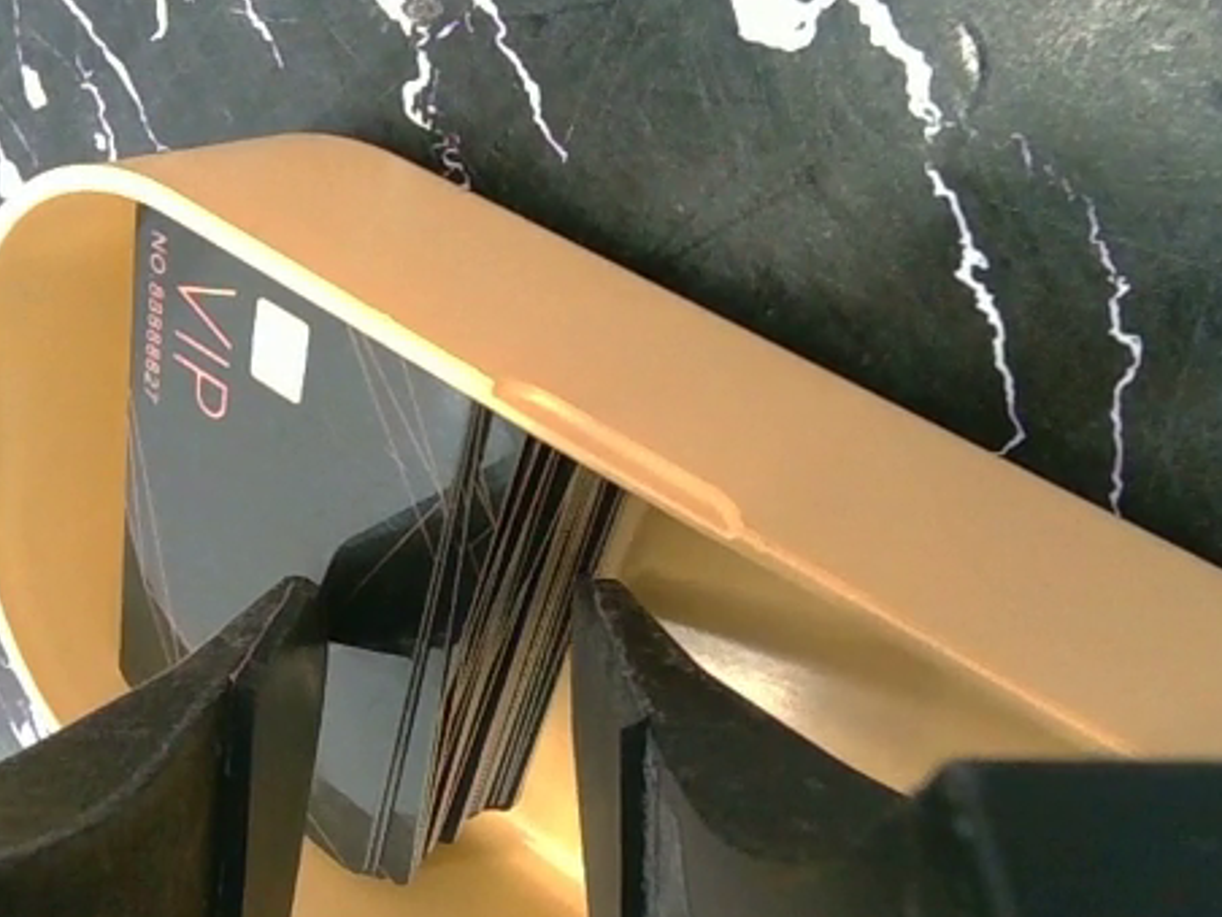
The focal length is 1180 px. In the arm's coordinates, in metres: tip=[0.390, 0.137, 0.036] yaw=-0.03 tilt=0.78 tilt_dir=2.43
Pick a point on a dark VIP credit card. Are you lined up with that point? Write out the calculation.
Dark VIP credit card: pixel (323, 469)
Where the gripper would land if it went straight down: (443, 605)
Offset right in the image ~ -0.013 m
Offset up in the image ~ 0.019 m
Image right, in the arm's axes = (cos(yaw), sin(yaw)) = (cos(-0.03), sin(-0.03)) = (1.000, -0.030)
Image up, in the arm's axes = (-sin(yaw), cos(yaw)) = (0.030, 1.000)
Move = offset right * image right + offset up * image up = -0.013 * (1.000, -0.030) + 0.019 * (0.030, 1.000) = (-0.012, 0.019) m
New position = tip + move = (0.390, 0.137) + (-0.012, 0.019) = (0.378, 0.156) m
Length of the move = sqrt((-0.012)**2 + 0.019**2) = 0.022 m
Lined up (within 0.02 m)? 0.022 >= 0.02, so no
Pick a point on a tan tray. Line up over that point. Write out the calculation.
Tan tray: pixel (904, 591)
Where the gripper would land if it went straight down: (443, 605)
Offset right in the image ~ 0.061 m
Offset up in the image ~ 0.031 m
Image right, in the arm's axes = (cos(yaw), sin(yaw)) = (cos(-0.03), sin(-0.03)) = (1.000, -0.030)
Image up, in the arm's axes = (-sin(yaw), cos(yaw)) = (0.030, 1.000)
Move = offset right * image right + offset up * image up = 0.061 * (1.000, -0.030) + 0.031 * (0.030, 1.000) = (0.062, 0.029) m
New position = tip + move = (0.390, 0.137) + (0.062, 0.029) = (0.452, 0.166) m
Length of the move = sqrt(0.062**2 + 0.029**2) = 0.068 m
Already lined up (within 0.02 m)? 0.068 >= 0.02, so no
